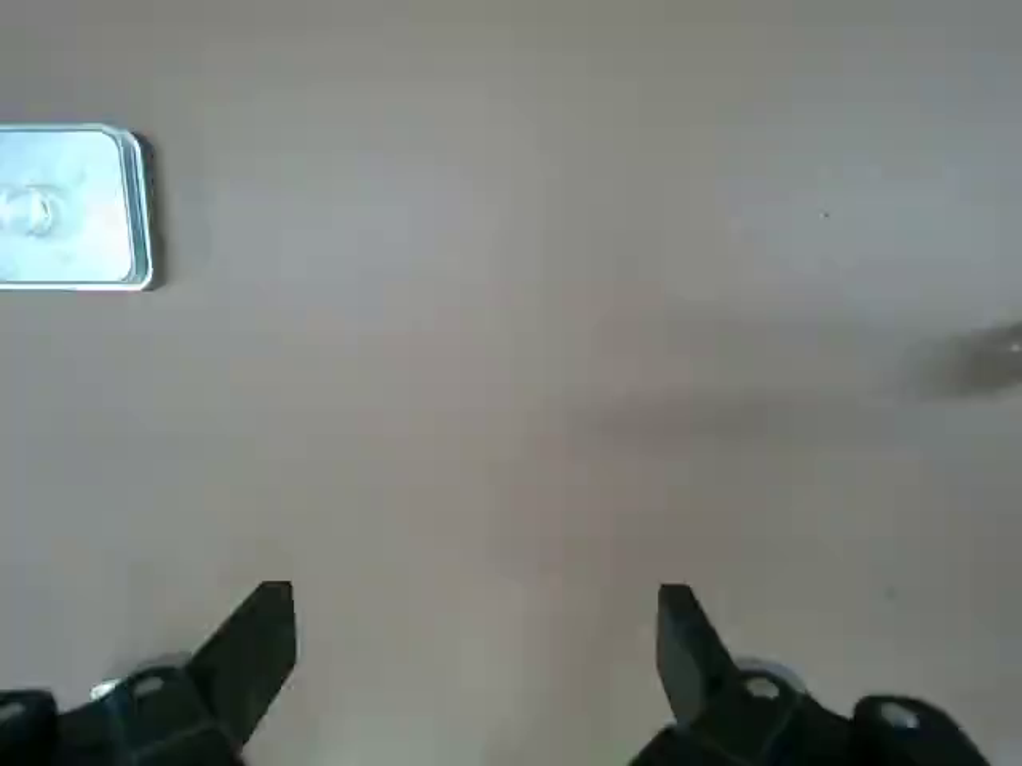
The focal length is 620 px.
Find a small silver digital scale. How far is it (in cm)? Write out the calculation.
Position in the image: (74, 206)
Endpoints: (78, 125), (78, 289)
Size in the image = 289 − 125 = 164 px
Real size ≈ 15.8 cm
Depth = focal length × real size ÷ size in the image = 620 × 15.8 ÷ 164 = 59.7 cm
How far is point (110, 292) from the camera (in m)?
0.631
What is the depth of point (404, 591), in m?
0.682
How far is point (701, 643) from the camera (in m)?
0.111
